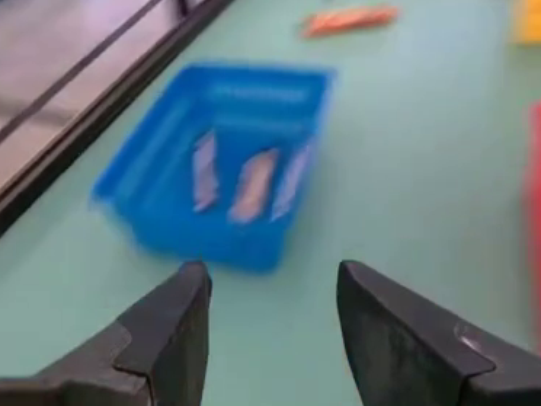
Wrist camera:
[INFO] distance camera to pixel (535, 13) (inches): 17
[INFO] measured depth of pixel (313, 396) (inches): 9
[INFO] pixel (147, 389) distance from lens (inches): 2
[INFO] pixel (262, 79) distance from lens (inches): 14
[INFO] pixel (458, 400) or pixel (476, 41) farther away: pixel (476, 41)
